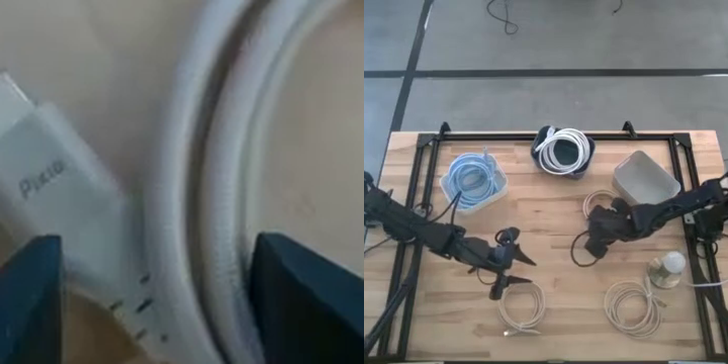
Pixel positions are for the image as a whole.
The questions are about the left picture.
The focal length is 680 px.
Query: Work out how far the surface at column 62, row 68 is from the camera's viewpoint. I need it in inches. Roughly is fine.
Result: It's about 5 in away.
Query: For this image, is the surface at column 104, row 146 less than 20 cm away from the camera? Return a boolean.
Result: true
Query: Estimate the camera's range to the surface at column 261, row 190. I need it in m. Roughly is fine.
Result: The camera is 0.13 m from the surface at column 261, row 190.
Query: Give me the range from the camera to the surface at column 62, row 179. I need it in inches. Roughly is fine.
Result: 4 in from the camera.
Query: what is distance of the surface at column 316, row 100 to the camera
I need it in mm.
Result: I'd say 133 mm.
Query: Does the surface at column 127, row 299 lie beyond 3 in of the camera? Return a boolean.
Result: true
